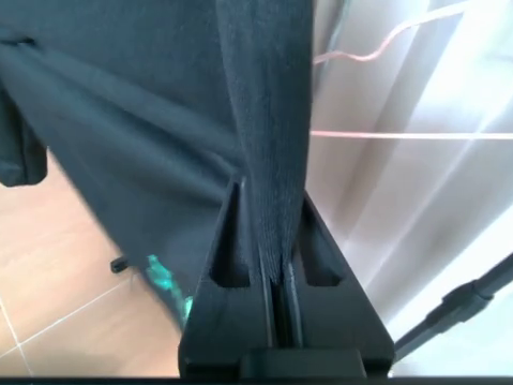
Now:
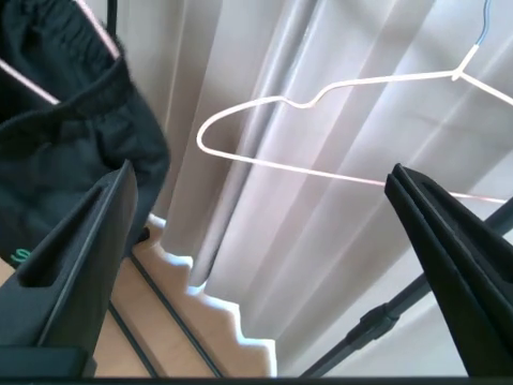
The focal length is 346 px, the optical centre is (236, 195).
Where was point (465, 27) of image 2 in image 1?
out of view
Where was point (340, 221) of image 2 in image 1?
[406, 191]
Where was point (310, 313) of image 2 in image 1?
[377, 293]
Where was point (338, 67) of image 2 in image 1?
[396, 14]
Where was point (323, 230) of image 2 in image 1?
[388, 202]
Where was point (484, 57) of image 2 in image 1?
out of view
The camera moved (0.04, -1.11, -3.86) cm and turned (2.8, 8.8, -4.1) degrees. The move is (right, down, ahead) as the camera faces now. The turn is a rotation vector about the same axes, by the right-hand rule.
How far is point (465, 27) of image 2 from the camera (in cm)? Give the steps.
In image 1: out of view, so can't triangulate
Estimated depth ≈ 47.8 cm
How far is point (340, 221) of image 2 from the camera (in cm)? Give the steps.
In image 1: (406, 191)
Lens distortion: small
Corrected for the turn = (406, 191) rotated by (-2.8, -8.8, 4.1) degrees = (344, 217)
Disparity in x = 344 - 340 = 4 px, too small to triangulate
Estimated depth ≈ 80.1 cm
